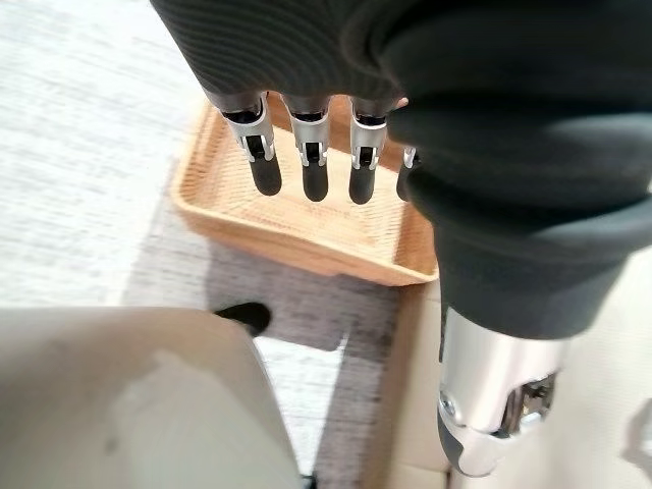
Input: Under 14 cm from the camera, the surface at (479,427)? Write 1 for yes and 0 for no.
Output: 1
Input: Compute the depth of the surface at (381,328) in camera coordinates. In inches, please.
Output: 26.0 in
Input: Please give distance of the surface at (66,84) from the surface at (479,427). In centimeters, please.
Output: 78.4 cm
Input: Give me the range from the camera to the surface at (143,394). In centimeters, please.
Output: 20.1 cm
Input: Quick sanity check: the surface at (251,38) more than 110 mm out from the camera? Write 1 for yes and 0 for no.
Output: 0
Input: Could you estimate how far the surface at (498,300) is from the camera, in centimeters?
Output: 6.5 cm
